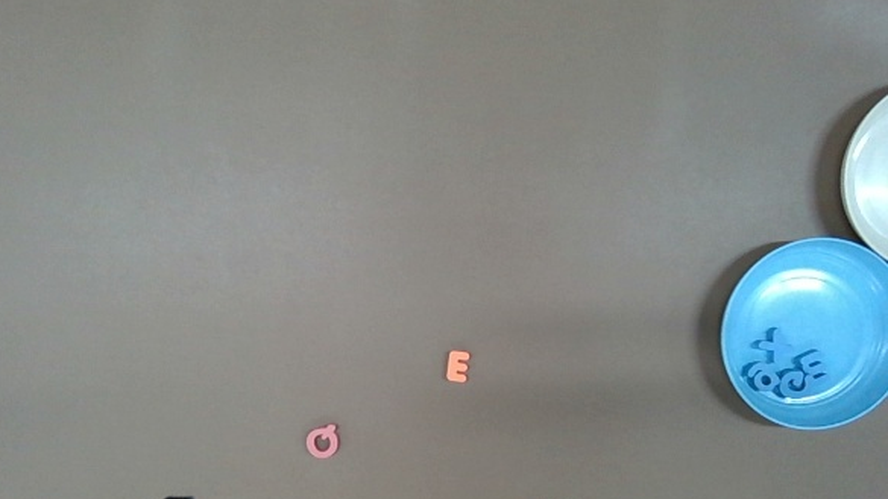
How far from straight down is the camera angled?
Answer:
around 4°
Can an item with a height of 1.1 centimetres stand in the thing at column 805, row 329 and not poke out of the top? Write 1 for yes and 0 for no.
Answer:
1
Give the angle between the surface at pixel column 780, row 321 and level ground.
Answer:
around 1°
